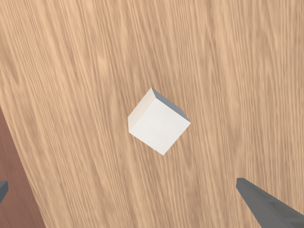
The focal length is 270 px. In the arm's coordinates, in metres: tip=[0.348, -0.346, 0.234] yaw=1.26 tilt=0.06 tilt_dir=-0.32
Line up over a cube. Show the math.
Cube: at (157, 122)
Spot straight below the gripper: (121, 98)
Offset right in the image ≈ 0.032 m
Offset up in the image ≈ -0.011 m
Image right, in the arm's axes = (cos(yaw), sin(yaw)) = (cos(1.26), sin(1.26)) = (0.306, 0.952)
Image up, in the arm's axes = (-sin(yaw), cos(yaw)) = (-0.952, 0.306)
Move = offset right * image right + offset up * image up = 0.032 * (0.306, 0.952) + (-0.011) * (-0.952, 0.306) = (0.020, 0.027) m
Goal = tip + move = (0.348, -0.346) + (0.020, 0.027) = (0.368, -0.319) m
Length of the move = sqrt(0.020^2 + 0.027^2) = 0.034 m
Lined up before the move (within 0.02 m)? 0.034 >= 0.02, so no
